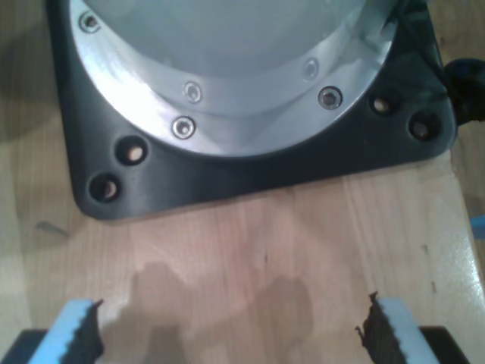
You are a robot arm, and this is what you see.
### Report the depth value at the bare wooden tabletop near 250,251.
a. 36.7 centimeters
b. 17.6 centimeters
b

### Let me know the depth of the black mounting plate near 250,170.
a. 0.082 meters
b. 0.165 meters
b

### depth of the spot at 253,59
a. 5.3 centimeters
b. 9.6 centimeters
b

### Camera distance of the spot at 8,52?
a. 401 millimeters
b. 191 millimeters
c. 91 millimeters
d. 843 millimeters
b

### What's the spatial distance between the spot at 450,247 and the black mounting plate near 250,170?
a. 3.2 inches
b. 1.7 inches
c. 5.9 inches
a

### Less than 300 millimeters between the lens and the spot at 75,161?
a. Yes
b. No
a

